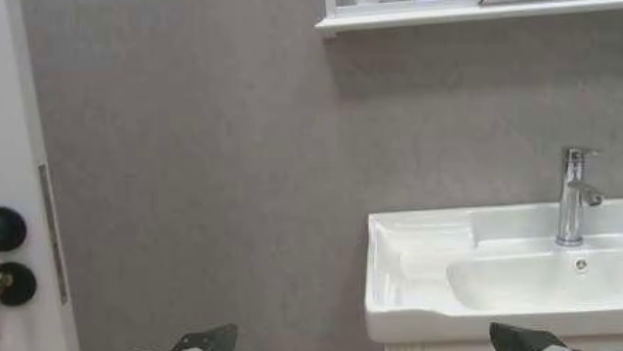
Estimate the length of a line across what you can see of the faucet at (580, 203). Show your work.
True span ≈ 19.2 cm
Opposite edges: (577, 245), (585, 148)
Span in pixels = √((585 - 577)² + (245 - 148)²) = 97 px
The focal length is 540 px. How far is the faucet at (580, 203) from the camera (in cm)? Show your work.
Distance = focal length × true span / span in pixels = 540 × 19.2 / 97 = 106.9 cm
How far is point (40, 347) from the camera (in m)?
0.63
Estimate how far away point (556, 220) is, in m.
1.10
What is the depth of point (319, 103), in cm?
110.9
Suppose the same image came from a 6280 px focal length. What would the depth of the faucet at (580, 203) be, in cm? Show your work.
Distance = focal length × true span / span in pixels = 6280 × 19.2 / 97 = 1243.1 cm
